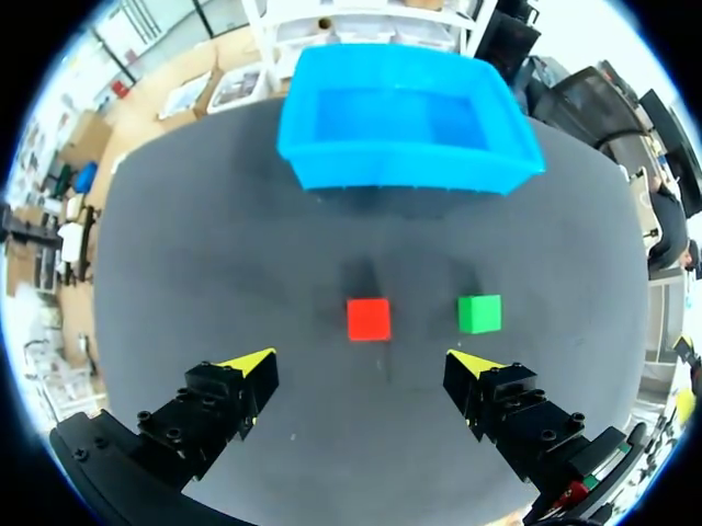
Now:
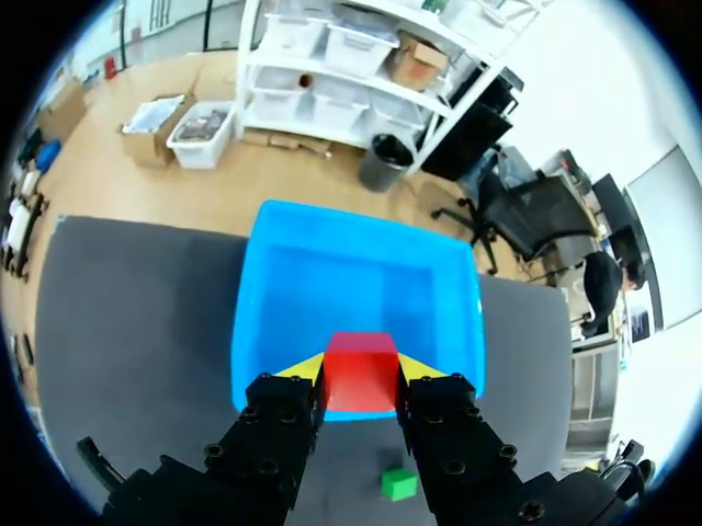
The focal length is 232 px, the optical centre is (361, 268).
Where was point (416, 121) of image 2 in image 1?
[445, 38]
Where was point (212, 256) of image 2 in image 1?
[269, 111]
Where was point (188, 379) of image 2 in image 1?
[243, 200]
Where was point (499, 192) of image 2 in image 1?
[544, 91]
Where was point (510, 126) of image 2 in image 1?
[539, 34]
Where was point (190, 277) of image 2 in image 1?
[250, 128]
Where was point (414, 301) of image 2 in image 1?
[459, 120]
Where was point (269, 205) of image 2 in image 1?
[310, 50]
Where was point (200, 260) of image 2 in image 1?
[259, 115]
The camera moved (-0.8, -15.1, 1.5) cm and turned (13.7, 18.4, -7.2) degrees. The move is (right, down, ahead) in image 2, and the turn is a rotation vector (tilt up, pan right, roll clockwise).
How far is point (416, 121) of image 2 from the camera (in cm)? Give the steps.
Same point in image 1: (445, 38)
Lens distortion: too large to triangulate
Estimated depth ≈ 110.7 cm
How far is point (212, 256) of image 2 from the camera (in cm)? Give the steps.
Same point in image 1: (269, 111)
Lens distortion: too large to triangulate
Estimated depth ≈ 21.0 cm
